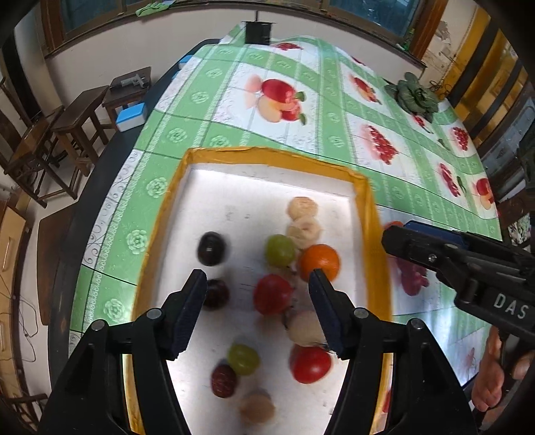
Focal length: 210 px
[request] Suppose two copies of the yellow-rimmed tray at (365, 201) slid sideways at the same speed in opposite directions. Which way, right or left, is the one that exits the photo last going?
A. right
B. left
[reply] B
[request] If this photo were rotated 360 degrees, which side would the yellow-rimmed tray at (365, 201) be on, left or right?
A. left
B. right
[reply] B
